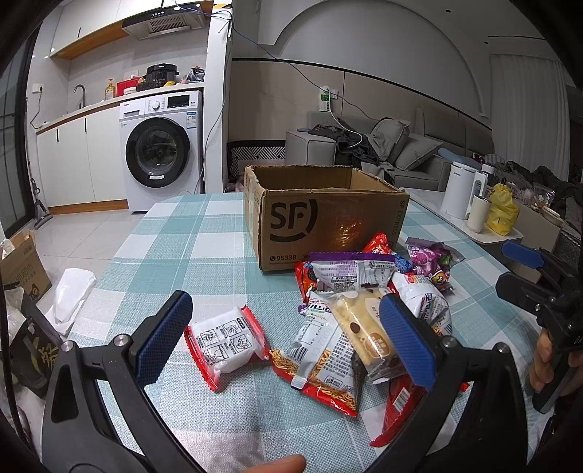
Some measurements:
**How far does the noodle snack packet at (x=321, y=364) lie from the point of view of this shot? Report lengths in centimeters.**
Its depth is about 15.7 cm.

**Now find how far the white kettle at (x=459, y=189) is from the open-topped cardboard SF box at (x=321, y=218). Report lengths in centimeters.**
Estimated: 105.0 cm.

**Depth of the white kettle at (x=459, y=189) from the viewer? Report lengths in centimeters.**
89.3 cm from the camera.

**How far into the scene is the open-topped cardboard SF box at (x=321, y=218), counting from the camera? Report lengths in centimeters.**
Close to 31.3 cm.

